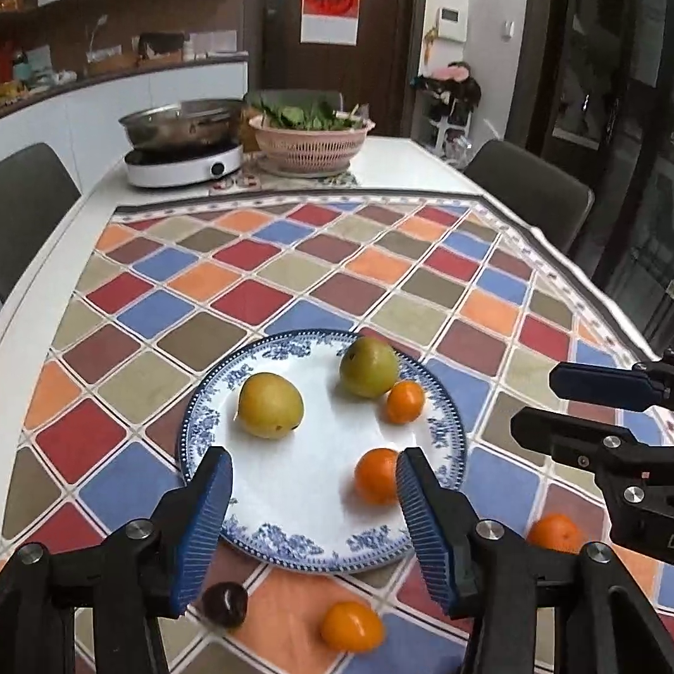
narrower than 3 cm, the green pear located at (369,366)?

no

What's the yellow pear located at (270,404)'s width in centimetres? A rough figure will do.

roughly 5 cm

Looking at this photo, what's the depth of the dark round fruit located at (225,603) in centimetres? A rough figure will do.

roughly 18 cm

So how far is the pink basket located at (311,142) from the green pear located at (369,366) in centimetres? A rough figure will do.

roughly 51 cm

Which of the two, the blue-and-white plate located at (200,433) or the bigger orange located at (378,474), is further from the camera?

the blue-and-white plate

